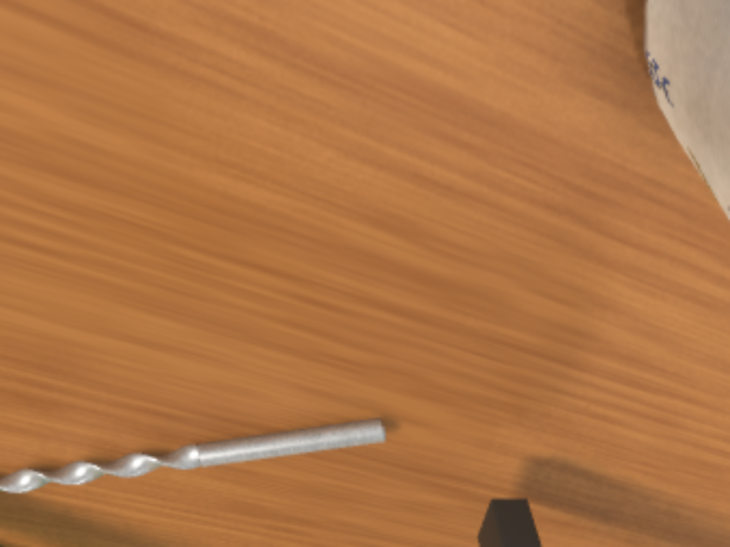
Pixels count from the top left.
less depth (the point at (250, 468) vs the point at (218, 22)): the point at (218, 22)
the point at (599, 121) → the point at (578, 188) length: 0.9 centimetres
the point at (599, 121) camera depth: 9.0 centimetres
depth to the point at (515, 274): 10.6 centimetres
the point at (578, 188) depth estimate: 9.6 centimetres
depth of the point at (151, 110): 8.0 centimetres
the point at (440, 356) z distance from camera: 11.6 centimetres
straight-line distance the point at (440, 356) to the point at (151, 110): 5.5 centimetres
